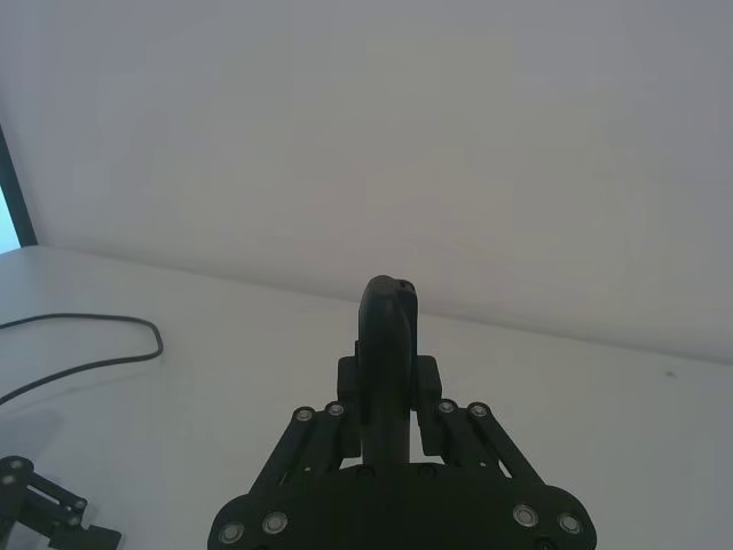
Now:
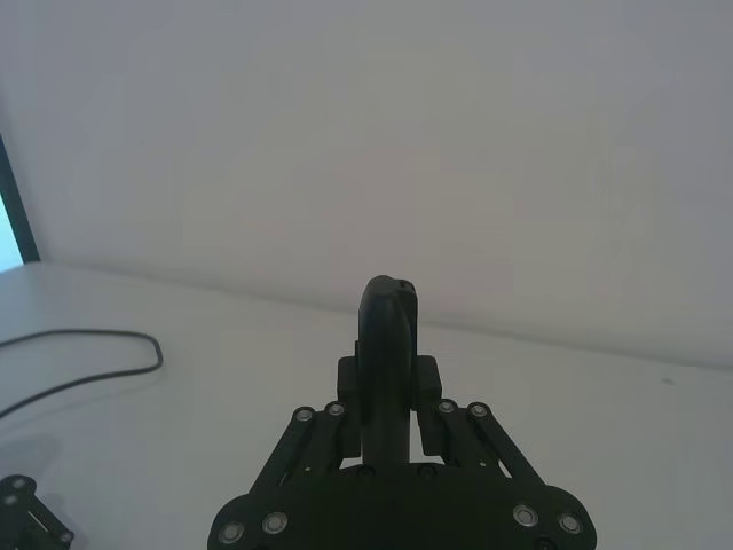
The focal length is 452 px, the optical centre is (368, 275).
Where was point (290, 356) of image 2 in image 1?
[290, 345]
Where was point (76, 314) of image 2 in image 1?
[75, 299]
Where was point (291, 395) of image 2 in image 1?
[292, 383]
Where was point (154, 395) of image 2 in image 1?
[154, 382]
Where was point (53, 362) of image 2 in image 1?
[53, 347]
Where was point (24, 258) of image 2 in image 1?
[22, 242]
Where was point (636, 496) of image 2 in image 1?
[632, 487]
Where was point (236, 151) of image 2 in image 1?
[238, 138]
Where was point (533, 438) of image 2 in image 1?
[531, 429]
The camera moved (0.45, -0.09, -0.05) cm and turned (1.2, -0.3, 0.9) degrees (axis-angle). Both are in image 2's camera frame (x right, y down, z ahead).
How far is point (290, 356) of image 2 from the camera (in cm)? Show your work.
In image 1: (290, 345)
Lens distortion: small
With the camera's turn undone = (290, 345) rotated by (-1.2, 0.3, -0.9) degrees = (293, 356)
Shift in x = 293 - 290 = 3 px, too small to triangulate
Estimated depth ≈ 48.7 cm
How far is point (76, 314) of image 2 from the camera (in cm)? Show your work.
In image 1: (75, 299)
Lens distortion: small
With the camera's turn undone = (75, 299) rotated by (-1.2, 0.3, -0.9) degrees = (78, 313)
Shift in x = 78 - 76 = 2 px, too small to triangulate
Estimated depth ≈ 55.2 cm
